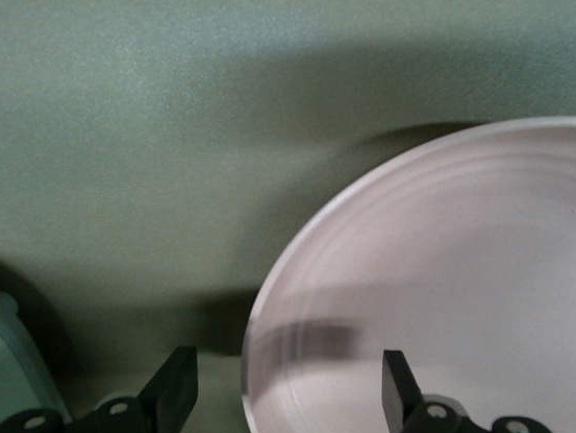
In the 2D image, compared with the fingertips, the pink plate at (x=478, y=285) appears higher.
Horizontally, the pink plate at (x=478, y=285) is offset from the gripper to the right.
